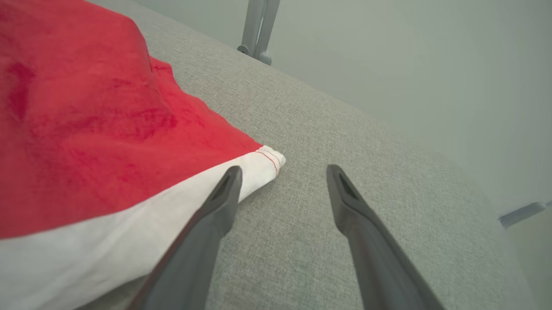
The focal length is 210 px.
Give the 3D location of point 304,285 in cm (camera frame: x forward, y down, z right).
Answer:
(12.7, 8.0, 1.8)

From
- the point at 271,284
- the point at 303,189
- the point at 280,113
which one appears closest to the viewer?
the point at 271,284

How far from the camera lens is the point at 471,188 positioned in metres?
0.27

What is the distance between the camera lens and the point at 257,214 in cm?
14.3

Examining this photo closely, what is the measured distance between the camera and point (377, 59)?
0.49 meters

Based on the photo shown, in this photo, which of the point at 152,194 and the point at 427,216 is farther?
the point at 427,216

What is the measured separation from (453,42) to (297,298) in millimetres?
562

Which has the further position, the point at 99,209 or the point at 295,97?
the point at 295,97

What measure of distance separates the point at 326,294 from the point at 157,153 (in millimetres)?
136

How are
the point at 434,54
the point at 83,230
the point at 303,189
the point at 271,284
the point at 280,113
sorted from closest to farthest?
1. the point at 83,230
2. the point at 271,284
3. the point at 303,189
4. the point at 280,113
5. the point at 434,54

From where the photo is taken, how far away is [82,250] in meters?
0.09

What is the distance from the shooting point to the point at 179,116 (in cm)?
15.7

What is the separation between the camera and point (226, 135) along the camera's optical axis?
0.523 feet

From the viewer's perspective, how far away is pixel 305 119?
0.751 ft

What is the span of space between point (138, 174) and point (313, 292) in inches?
4.87

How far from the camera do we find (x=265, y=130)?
7.65 inches

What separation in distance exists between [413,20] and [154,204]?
550 millimetres

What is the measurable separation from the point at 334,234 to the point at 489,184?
0.78 metres

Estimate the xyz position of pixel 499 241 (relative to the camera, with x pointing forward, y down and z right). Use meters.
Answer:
(0.223, 0.097, 0.250)

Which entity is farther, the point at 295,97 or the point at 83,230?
the point at 295,97

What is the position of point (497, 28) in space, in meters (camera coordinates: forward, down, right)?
(0.383, -0.244, 0.430)

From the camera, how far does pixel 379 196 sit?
7.67 inches

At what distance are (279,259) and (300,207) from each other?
0.134ft
